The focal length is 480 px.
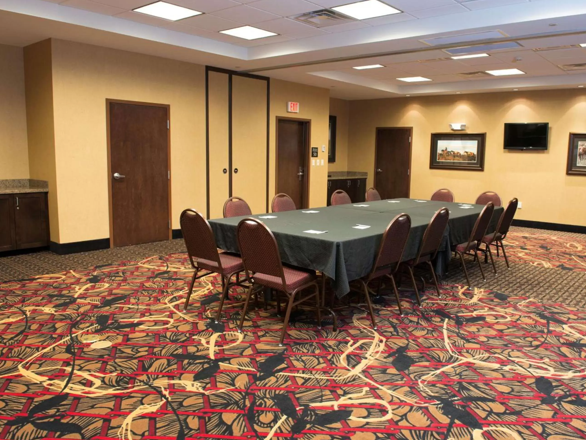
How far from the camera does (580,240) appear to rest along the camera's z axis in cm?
869

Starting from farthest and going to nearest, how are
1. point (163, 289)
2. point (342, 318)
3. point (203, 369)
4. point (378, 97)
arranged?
point (378, 97) > point (163, 289) > point (342, 318) > point (203, 369)

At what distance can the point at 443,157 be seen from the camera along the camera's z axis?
11335 mm

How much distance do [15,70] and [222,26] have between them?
311 centimetres

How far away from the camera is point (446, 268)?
542 cm

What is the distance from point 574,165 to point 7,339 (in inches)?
395

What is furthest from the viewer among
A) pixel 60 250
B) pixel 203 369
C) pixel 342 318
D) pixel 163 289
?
pixel 60 250

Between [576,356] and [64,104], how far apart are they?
21.3 ft

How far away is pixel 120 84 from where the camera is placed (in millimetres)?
7026

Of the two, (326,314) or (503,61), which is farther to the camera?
(503,61)

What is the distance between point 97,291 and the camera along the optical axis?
196 inches

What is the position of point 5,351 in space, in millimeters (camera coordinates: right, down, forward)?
(-2111, 964, 3539)

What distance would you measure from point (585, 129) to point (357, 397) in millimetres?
8864

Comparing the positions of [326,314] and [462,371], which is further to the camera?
[326,314]

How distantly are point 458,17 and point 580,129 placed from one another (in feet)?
18.1

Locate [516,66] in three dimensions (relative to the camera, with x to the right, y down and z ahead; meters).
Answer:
(3.78, -2.60, 7.96)

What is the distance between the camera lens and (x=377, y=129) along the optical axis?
12364mm

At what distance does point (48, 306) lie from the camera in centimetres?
452

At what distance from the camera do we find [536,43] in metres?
6.05

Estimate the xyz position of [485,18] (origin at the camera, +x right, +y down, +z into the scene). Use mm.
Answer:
(2161, -2260, 5281)

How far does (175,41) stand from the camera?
6.60m

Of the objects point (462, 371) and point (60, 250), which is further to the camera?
point (60, 250)

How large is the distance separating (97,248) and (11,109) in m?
2.29
